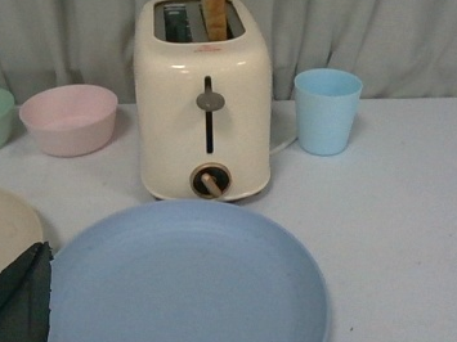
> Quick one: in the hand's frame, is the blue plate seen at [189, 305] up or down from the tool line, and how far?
down by 10.1in
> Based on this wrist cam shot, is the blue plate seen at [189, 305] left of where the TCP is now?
yes
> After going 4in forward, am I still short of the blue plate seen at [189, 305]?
yes
